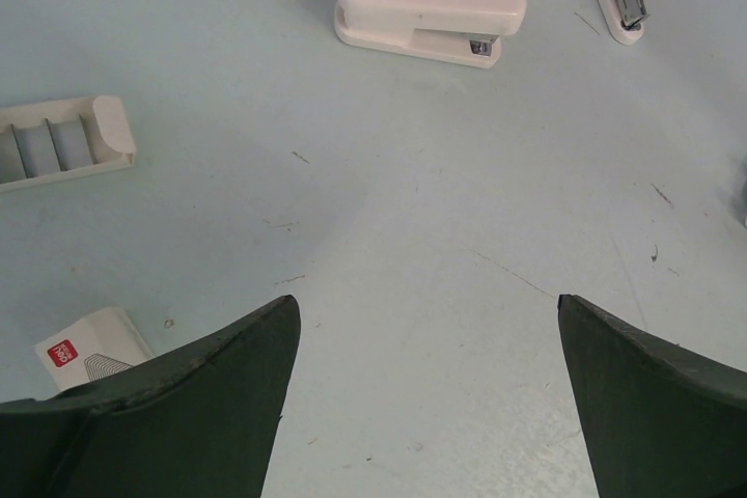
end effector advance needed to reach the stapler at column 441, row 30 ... 0.197 metres
